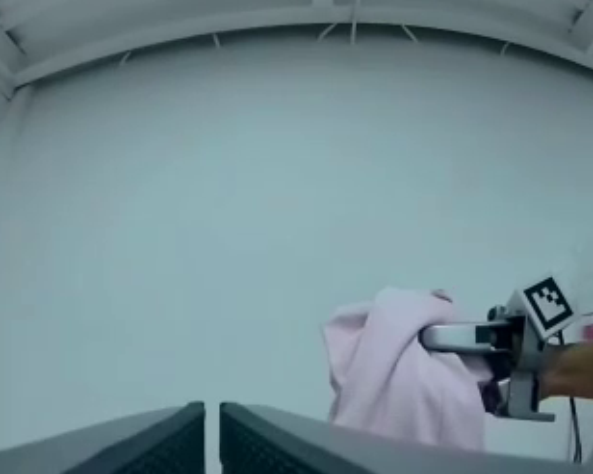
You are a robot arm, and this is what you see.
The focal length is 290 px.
Camera-wise, the cloth near <401, 370> or the point at <272, 264>, which is closer? cloth near <401, 370>
Camera-wise, the point at <216, 334> or the point at <77, 110>, which is closer? point at <216, 334>
Camera-wise, the point at <287, 29> or the point at <145, 191>, which is closer? point at <145, 191>
So how far away from us is the point at <353, 153> in this picture (m)? Round it. Digits only. 1.26
How far off is the point at <206, 54> from whoever took this picture (m)? Round it. Digits only. 1.41
